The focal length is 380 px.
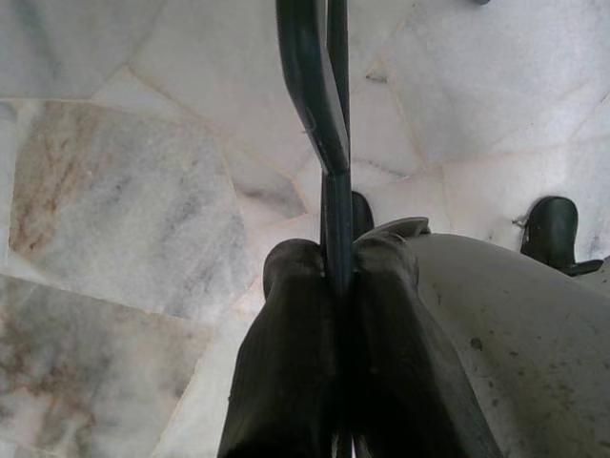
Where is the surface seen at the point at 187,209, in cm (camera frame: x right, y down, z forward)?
(-20.1, -4.1, 63.0)

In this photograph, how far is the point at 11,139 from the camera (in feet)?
2.08

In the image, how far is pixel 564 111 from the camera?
1.853ft

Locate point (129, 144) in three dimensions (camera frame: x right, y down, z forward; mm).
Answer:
(-293, -145, 620)

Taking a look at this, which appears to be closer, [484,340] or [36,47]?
[484,340]

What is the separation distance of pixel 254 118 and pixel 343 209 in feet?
1.83

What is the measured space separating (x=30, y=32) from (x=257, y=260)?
20.03 inches

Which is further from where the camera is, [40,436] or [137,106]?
[40,436]

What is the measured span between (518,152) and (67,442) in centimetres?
93.0

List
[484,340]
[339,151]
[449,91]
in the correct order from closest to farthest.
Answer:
[339,151]
[484,340]
[449,91]

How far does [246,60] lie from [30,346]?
0.63 m

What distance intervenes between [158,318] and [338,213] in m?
0.67

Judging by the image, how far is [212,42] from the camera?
0.58 metres

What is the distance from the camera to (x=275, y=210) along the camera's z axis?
0.62 metres

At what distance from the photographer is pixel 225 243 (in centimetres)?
63.5

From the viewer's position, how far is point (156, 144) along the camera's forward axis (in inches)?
24.22

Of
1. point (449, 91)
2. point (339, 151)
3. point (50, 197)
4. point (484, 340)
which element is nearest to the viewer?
point (339, 151)

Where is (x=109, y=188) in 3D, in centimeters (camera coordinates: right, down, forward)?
(-33.4, -7.6, 63.6)

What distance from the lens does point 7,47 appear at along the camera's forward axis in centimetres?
60.8

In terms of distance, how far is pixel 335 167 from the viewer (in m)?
0.07

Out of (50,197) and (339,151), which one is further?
(50,197)

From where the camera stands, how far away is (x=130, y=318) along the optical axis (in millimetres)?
670

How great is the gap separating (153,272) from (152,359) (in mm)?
158
